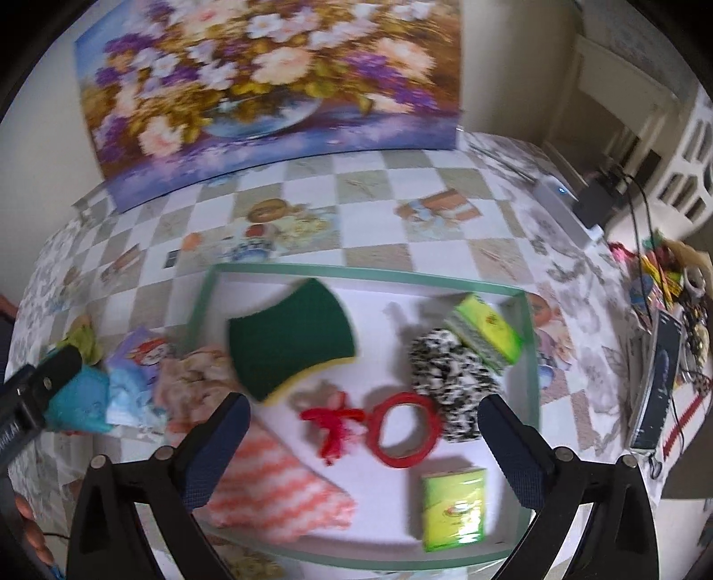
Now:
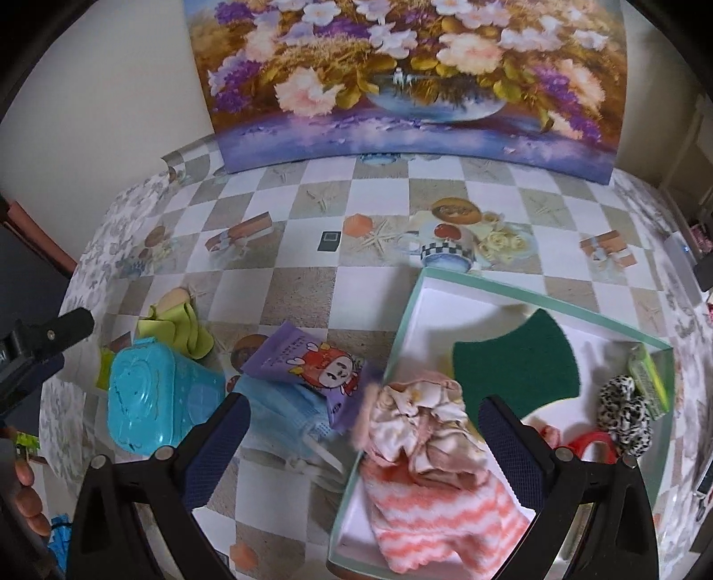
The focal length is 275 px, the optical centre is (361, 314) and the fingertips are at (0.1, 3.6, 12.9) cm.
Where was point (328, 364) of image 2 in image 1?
[151, 349]
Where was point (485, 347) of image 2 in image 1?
[254, 320]
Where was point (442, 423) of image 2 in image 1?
[210, 384]
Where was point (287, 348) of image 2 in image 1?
[132, 343]
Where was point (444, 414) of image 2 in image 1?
[211, 376]
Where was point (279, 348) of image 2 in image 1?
[127, 344]
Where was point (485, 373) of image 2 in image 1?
[254, 343]
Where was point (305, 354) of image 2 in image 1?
[140, 345]
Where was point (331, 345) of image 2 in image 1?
[162, 338]
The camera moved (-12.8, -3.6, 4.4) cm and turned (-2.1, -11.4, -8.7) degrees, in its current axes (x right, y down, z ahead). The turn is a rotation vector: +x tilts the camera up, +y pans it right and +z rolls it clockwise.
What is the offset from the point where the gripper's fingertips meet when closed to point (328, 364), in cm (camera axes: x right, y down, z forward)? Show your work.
In image 1: (151, 349)
Lens distortion: too large to triangulate
Depth ≈ 18.5 cm
Right of the camera = (x - centre x) * depth / focal length = (328 - 361) * 18.5 / 275 = -2.2 cm
Down from the camera = (y - centre y) * depth / focal length = (364 - 314) * 18.5 / 275 = 3.4 cm
Offset = (right, down, depth) - fingertips = (-2.2, 3.4, 18.5) - (0.1, 3.6, 12.9) = (-2.3, -0.2, 5.6) cm
Between the fingers? no
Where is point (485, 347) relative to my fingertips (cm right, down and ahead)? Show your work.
In image 1: (254, 320)
Lens distortion: too large to triangulate
Depth ≈ 17.2 cm
Right of the camera ≈ 8.4 cm
Down from the camera ≈ 2.2 cm
Offset = (right, down, depth) - fingertips = (8.4, 2.2, 17.2) - (0.1, 3.6, 12.9) = (8.3, -1.4, 4.3) cm
Between the fingers? no
